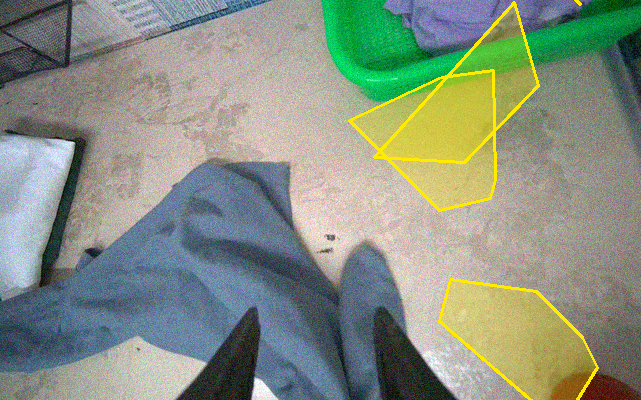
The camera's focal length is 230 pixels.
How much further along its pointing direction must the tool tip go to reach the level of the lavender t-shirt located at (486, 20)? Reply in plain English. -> 255 mm along the approach axis.
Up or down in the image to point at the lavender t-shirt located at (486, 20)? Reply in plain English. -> Camera frame says up.
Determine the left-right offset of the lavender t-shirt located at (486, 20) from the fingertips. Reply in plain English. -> Looks like 200 mm to the right.
